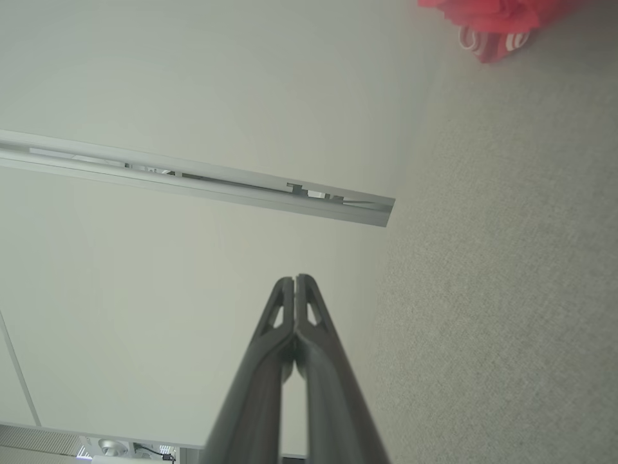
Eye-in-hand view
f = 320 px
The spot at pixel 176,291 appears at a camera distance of 0.734 m.
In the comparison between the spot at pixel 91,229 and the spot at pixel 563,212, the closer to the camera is the spot at pixel 563,212.
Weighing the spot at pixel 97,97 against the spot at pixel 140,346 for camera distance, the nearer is the spot at pixel 97,97.
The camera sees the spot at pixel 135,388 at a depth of 0.864 m.
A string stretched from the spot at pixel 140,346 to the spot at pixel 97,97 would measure 0.609 m.
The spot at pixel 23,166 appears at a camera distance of 0.579 m.
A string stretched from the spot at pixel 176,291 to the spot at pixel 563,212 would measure 0.742 m.
